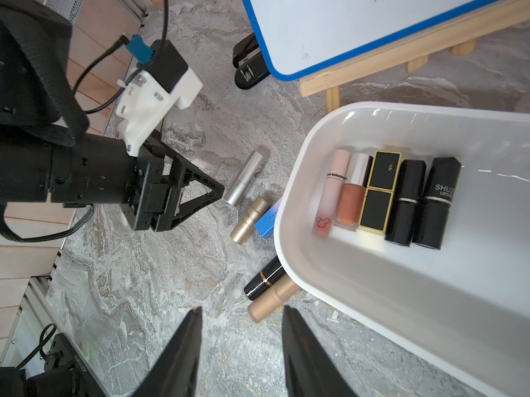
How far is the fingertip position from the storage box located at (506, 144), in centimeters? That's about 22.5 centimeters.
